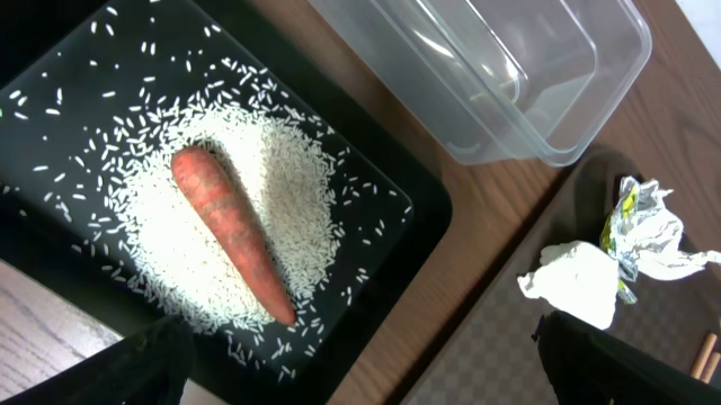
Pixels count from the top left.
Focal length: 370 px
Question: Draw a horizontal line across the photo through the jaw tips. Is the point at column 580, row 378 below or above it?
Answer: below

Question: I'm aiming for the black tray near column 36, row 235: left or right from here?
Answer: left

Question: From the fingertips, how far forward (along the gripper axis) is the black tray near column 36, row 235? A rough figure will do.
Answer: about 0.11m

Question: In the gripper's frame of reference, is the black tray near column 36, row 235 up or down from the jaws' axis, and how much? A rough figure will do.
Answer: 0.04m down

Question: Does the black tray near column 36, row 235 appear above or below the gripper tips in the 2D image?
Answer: above

